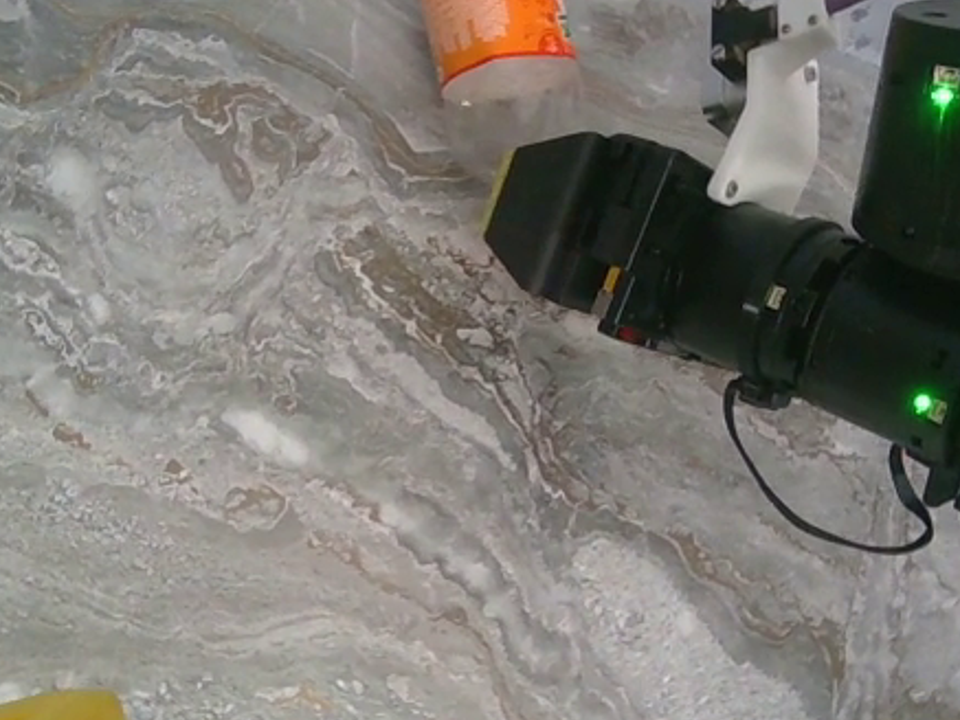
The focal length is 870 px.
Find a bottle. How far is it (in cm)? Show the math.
Pixel: (501, 25)
Endpoints: (428, 37), (564, 11)
Size in the image = √((564 − 428)² + (37 − 11)²) = 138 px
Physical size ≈ 5.7 cm
Distance from the camera = focal length × physical size ÷ size in the image = 870 × 5.7 ÷ 138 = 35.9 cm
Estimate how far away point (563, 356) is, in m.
0.384
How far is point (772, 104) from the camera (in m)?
0.279
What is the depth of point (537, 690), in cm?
34.5
